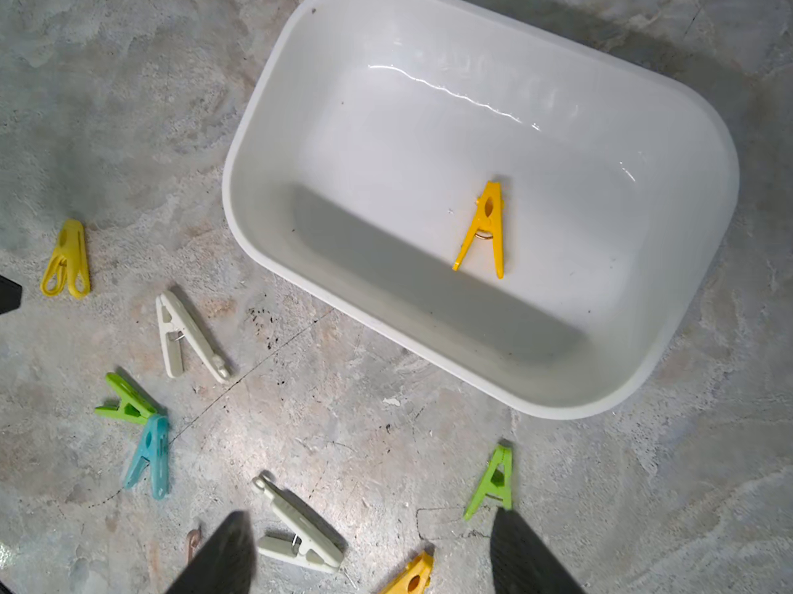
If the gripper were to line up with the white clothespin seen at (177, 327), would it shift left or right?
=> Left!
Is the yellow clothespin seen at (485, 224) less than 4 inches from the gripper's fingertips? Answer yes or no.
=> no
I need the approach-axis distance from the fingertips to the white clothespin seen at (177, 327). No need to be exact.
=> 8 inches along the approach axis.
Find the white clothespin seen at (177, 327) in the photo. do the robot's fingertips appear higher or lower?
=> In the photo, the robot's fingertips appear lower than the white clothespin seen at (177, 327).
